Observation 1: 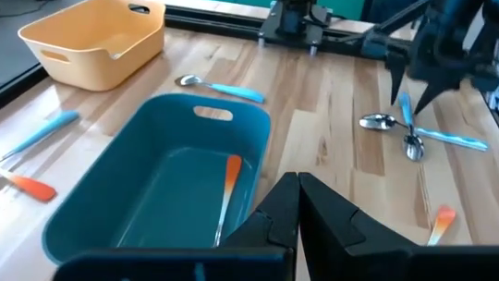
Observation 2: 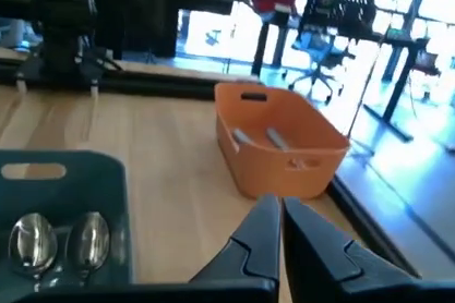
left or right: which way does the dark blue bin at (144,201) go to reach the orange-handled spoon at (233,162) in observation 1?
right
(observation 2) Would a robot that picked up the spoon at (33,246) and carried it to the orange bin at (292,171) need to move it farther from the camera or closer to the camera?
farther
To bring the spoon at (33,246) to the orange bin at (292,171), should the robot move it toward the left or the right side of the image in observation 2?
right
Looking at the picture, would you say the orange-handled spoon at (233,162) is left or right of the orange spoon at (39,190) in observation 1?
right
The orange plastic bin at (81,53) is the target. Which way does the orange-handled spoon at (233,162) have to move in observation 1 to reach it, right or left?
left
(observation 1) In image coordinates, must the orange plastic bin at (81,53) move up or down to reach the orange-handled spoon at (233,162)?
down
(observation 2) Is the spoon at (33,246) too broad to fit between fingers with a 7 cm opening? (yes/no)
No.
